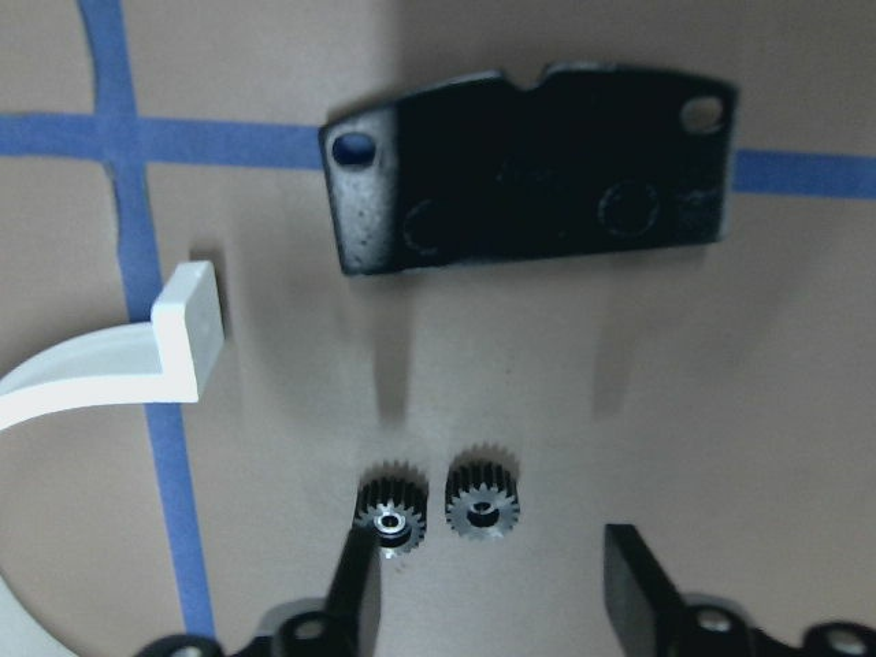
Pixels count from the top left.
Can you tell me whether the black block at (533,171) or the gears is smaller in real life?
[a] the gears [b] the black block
a
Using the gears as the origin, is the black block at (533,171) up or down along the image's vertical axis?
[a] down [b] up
b
